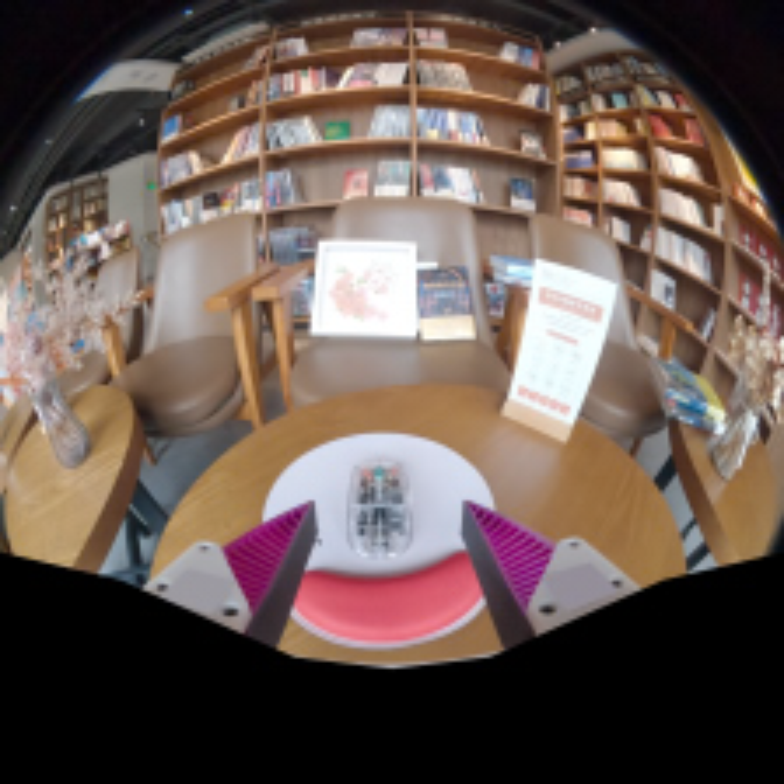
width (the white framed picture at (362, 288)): 28.7 centimetres
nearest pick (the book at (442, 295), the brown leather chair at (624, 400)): the brown leather chair
